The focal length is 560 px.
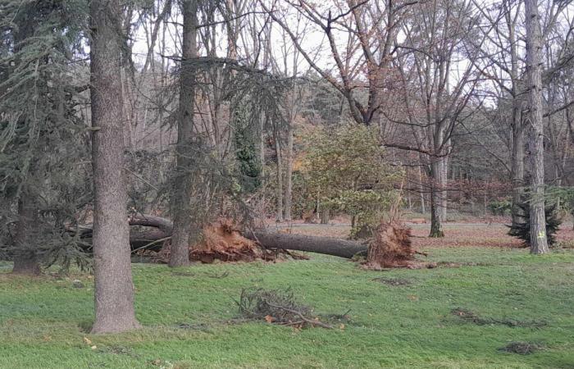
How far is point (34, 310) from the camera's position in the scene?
8.34 metres

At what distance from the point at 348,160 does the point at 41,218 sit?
1107cm

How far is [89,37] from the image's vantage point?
641 centimetres

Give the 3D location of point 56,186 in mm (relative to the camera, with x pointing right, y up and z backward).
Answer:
(-3405, -30, -8289)

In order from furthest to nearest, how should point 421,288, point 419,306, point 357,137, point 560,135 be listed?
1. point 560,135
2. point 357,137
3. point 421,288
4. point 419,306

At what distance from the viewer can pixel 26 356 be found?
5.84 metres

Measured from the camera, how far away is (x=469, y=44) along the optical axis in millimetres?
26250

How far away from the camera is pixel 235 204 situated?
41.5 ft

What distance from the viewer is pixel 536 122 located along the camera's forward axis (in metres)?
17.1

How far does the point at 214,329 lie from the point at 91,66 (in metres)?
3.74

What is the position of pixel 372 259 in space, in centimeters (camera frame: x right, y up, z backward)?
(216, -189, -1416)

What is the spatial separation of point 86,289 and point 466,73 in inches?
800

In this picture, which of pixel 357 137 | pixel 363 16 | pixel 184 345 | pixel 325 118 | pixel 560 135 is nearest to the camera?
pixel 184 345

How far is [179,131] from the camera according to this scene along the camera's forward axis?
40.3 feet

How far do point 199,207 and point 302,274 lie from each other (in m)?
2.79

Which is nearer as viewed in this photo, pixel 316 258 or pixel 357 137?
pixel 316 258

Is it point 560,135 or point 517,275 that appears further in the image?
point 560,135

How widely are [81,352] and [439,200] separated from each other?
21.3 m

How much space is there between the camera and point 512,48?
25375mm

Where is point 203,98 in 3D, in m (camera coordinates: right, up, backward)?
(-1.84, 1.90, -12.44)

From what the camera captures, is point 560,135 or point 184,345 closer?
point 184,345

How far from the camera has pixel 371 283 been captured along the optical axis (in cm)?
1162

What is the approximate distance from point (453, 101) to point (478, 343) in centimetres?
1874
